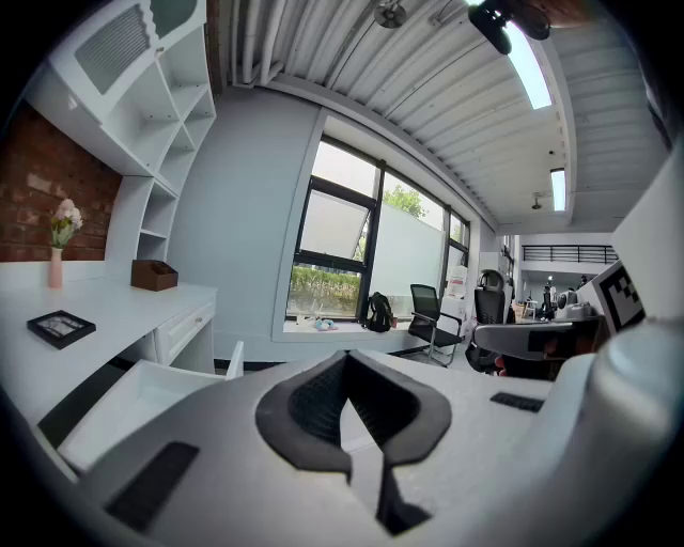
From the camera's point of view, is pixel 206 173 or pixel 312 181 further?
pixel 312 181

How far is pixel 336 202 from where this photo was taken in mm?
1810

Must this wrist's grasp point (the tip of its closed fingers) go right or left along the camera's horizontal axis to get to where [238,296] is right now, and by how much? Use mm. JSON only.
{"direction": "left", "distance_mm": 819}

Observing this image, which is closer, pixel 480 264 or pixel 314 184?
pixel 314 184

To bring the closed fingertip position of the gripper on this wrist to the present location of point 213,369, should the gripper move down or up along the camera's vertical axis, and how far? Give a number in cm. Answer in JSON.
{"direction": "down", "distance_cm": 57.1}

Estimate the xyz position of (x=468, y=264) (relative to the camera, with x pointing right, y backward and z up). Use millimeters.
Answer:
(2835, -3129, 157)

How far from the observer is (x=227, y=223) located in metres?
1.052

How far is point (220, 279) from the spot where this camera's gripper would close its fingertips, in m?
1.329

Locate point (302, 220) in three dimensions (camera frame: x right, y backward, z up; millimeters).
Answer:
(-413, -1602, 524)

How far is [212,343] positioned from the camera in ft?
2.568

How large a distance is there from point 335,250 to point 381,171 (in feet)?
4.299

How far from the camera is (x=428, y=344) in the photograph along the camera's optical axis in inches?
86.07

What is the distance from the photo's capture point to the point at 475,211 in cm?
281.8

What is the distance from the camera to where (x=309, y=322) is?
158.9 centimetres

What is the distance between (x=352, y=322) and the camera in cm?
189.8

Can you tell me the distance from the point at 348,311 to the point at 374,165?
201.6 centimetres

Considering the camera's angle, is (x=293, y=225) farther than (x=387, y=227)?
No

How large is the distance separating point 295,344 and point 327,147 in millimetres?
2228

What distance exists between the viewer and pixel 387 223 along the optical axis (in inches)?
81.74

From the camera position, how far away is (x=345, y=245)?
1.891 m

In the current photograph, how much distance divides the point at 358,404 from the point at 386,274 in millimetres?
2086

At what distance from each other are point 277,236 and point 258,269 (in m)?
0.307

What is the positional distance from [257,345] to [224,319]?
1.116ft

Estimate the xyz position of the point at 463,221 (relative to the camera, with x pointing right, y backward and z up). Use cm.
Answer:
(274.0, -311.9, 113.6)

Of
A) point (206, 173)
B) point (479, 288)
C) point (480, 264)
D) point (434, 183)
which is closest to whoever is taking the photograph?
point (206, 173)

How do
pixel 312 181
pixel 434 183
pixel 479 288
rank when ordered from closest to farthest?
pixel 479 288
pixel 312 181
pixel 434 183

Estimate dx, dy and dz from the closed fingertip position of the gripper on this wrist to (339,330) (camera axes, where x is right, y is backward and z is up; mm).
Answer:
(-47, -1479, -551)
